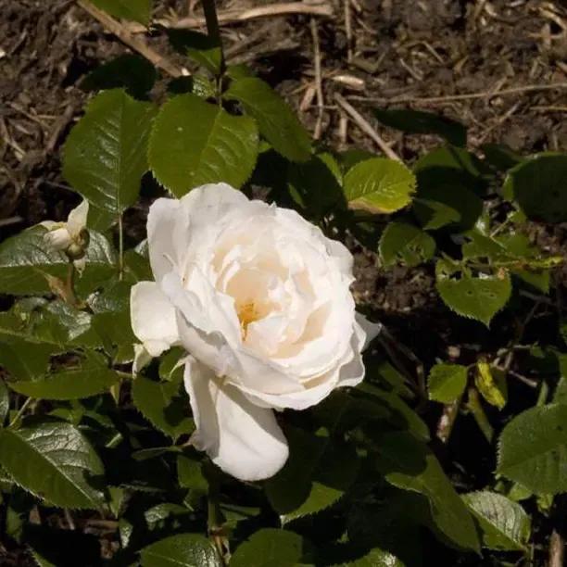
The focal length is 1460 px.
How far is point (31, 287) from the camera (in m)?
0.592
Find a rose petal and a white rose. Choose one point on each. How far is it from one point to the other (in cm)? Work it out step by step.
Rose petal: at (233, 427), depth: about 49.7 cm
White rose: at (247, 320), depth: about 51.7 cm
Gap in the image plane: about 3.6 cm
Depth gap = 51.7 - 49.7 = 2.0 cm
Total distance = sqrt(gap in the image plane^2 + depth gap^2) = sqrt(3.6^2 + 2.0^2) = 4.1 cm
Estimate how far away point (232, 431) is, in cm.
49.5
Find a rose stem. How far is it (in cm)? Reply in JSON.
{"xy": [120, 248], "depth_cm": 59.5}
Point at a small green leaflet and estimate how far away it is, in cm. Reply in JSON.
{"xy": [109, 150], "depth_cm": 60.8}
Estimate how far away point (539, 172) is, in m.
0.679
